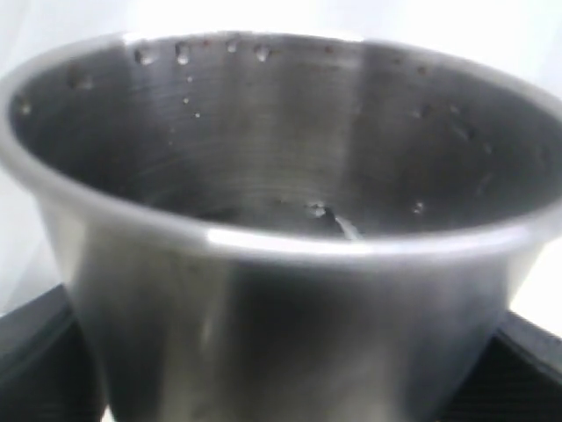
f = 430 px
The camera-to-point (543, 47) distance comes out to 295 millimeters.
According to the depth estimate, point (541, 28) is 288 millimeters from the camera.
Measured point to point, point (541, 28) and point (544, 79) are 40 millimeters apart.
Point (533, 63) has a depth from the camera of 300 millimeters.
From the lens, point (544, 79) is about 311 millimeters away.
